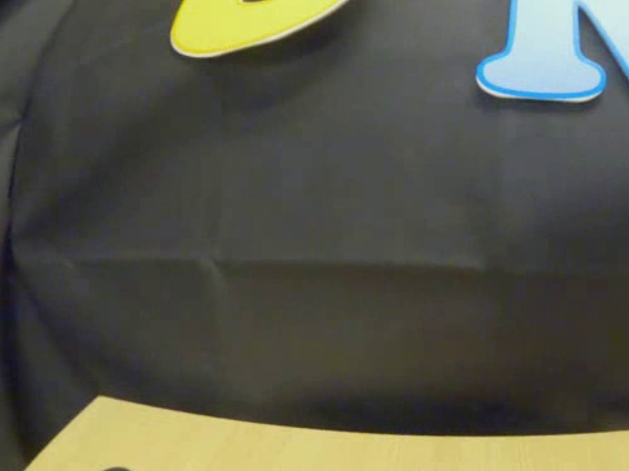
- depth of pixel [601, 90] (mm): 319
- depth of pixel [146, 241] (mm): 561
- depth of pixel [573, 140] (mm): 337
- depth of pixel [183, 152] (mm): 520
- depth of pixel [324, 183] (mm): 445
- depth of pixel [375, 281] (mm): 433
- distance camera to pixel [390, 65] (mm): 409
- direct distance pixel [573, 140]–pixel [324, 183] (mm): 264
